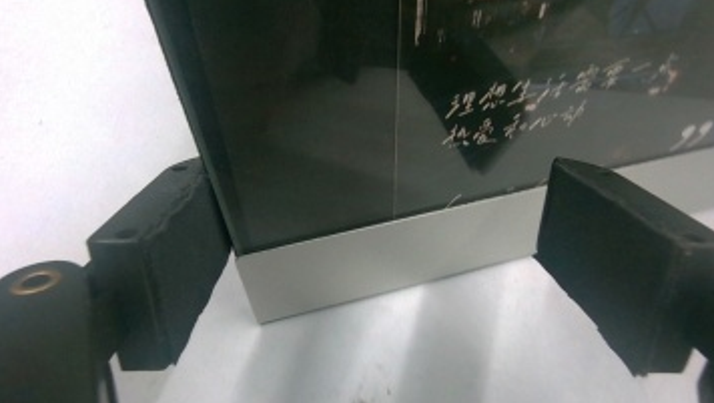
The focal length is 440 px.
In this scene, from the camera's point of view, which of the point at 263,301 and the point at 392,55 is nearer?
the point at 392,55

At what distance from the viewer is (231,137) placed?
72mm

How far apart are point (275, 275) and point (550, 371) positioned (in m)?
0.08

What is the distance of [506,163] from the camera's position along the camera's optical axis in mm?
95

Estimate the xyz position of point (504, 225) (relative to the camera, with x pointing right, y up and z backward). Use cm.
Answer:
(3.7, -0.6, -10.9)

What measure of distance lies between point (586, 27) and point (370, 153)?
0.05 m

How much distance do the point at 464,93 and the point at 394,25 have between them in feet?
0.07

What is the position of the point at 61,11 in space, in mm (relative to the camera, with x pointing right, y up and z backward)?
(-129, 83, -188)

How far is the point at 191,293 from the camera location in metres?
0.08

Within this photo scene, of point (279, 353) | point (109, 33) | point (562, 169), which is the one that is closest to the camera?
point (562, 169)

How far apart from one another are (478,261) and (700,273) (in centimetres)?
6.3

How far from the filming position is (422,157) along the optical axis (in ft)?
0.28

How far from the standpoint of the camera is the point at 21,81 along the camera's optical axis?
16.5cm

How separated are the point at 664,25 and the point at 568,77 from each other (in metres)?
0.02

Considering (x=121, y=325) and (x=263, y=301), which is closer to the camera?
(x=121, y=325)

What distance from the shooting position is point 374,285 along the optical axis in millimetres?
119

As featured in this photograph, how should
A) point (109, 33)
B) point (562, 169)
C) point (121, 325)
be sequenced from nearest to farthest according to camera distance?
point (121, 325) < point (562, 169) < point (109, 33)

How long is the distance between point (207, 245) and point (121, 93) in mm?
112

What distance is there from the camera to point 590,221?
0.08 m

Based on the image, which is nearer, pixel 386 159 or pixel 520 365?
pixel 386 159

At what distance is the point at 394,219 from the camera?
0.314 ft

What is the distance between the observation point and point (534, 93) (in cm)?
8.6

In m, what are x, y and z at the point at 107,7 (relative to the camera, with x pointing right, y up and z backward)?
(-0.110, 0.086, -0.191)
